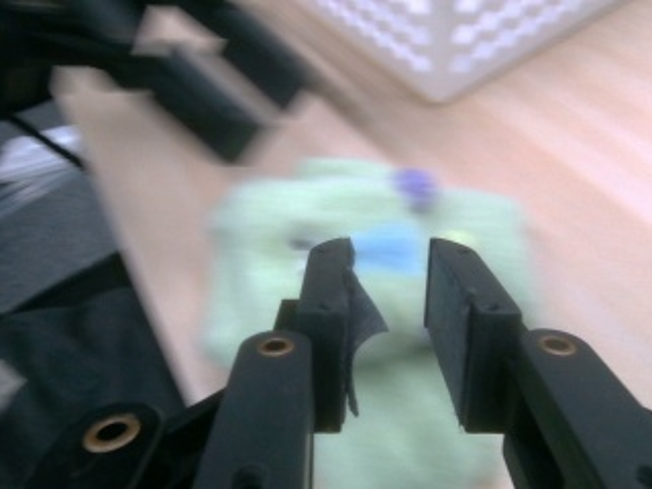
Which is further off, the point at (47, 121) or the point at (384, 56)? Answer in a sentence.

Between the point at (384, 56) and the point at (47, 121), the one that lies farther from the camera is the point at (47, 121).

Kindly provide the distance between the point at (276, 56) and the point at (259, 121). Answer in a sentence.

The distance from the point at (276, 56) to the point at (259, 121) is 4.3 cm.

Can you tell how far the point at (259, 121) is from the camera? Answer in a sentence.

From the lens, the point at (259, 121) is about 14.1 cm away.

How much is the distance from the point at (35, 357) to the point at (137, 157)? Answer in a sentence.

As the crow flies, the point at (35, 357) to the point at (137, 157) is 15.5 cm.

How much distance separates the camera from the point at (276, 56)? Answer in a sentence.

The point at (276, 56) has a depth from the camera of 16.8 cm.

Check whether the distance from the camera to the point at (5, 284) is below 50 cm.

No

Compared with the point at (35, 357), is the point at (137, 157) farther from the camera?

No

